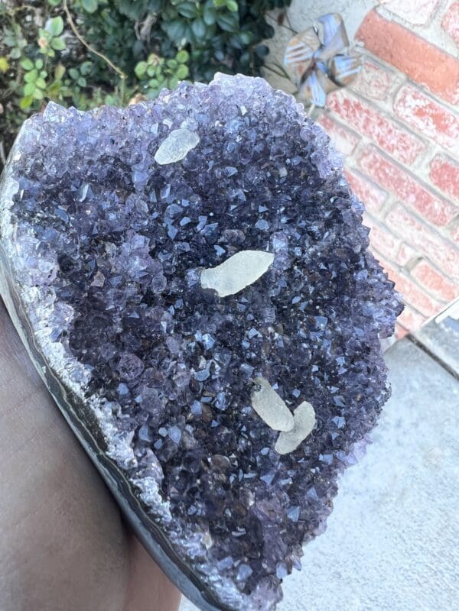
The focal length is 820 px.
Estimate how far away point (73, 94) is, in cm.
170.6
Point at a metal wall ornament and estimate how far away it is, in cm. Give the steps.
Pixel: (321, 59)
Opposite edges: (310, 105), (333, 13)
Span in pixels = √((333 - 310)² + (105 - 13)²) = 95 px
Actual span ≈ 17.0 cm
Depth = focal length × actual span / span in pixels = 820 × 17.0 / 95 = 146.7 cm
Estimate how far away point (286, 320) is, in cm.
114.4
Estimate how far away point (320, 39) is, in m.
1.46
